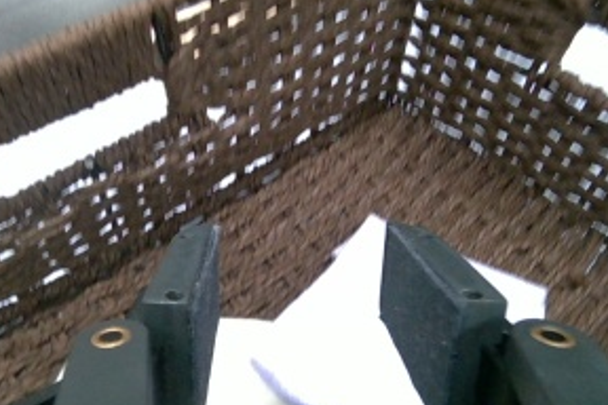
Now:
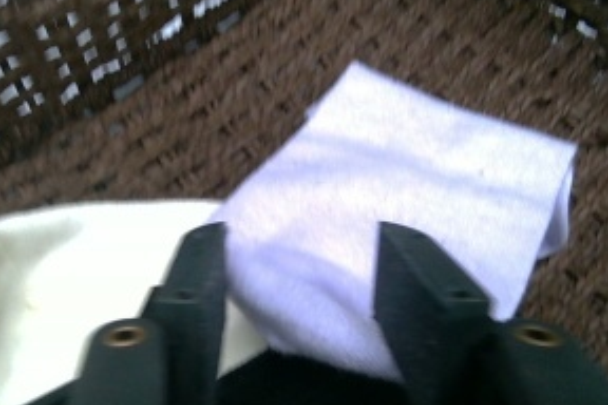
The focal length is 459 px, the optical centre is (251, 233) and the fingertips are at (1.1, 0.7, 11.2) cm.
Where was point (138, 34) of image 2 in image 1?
[203, 186]
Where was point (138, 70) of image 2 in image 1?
[200, 211]
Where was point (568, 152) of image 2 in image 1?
[542, 294]
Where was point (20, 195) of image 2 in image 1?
[102, 306]
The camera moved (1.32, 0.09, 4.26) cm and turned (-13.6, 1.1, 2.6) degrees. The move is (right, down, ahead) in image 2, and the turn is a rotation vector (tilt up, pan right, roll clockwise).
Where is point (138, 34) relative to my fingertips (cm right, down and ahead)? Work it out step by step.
Same point in image 1: (203, 186)
Lens distortion: small
Without the rotation = (203, 186) rotated by (13.6, -1.1, -2.6) degrees = (186, 73)
Parallax in x = 186 - 138 = 48 px
Pixels from centre = 186 - 251 = -65 px
Depth = (focal length × move right - pixels from centre × move ahead) / parallax = (459 × 1.32 - (-65) × 4.26) / 48 = (605.88 - (-276.9)) / 48 = 882.78 / 48 = 18.4 cm
Right of the camera = (x - centre x) × depth / focal length = (138 - 251) × 18.4 / 459 = -4.5 cm
Down from the camera = (y - centre y) × depth / focal length = (34 - 233) × 18.4 / 459 = -8.0 cm
From the fingertips = (right, down, depth) - fingertips = (-4.5, -8.0, 18.4) - (1.1, 0.7, 11.2) = (-5.6, -8.7, 7.2) cm
Is that point where the fingertips would close? no
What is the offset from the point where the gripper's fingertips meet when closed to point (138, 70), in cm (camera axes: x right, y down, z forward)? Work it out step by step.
Same point in image 1: (200, 211)
Lens distortion: small
Without the rotation = (200, 211) rotated by (13.6, -1.1, -2.6) degrees = (185, 101)
Parallax in x = 185 - 138 = 47 px
Pixels from centre = 185 - 251 = -66 px
Depth = (focal length × move right - pixels from centre × move ahead) / parallax = (459 × 1.32 - (-66) × 4.26) / 47 = (605.88 - (-281.16)) / 47 = 887.04 / 47 = 18.9 cm
Right of the camera = (x - centre x) × depth / focal length = (138 - 251) × 18.9 / 459 = -4.7 cm
Down from the camera = (y - centre y) × depth / focal length = (70 - 233) × 18.9 / 459 = -6.7 cm
From the fingertips = (right, down, depth) - fingertips = (-4.7, -6.7, 18.9) - (1.1, 0.7, 11.2) = (-5.8, -7.4, 7.7) cm
Is that point where the fingertips would close? no
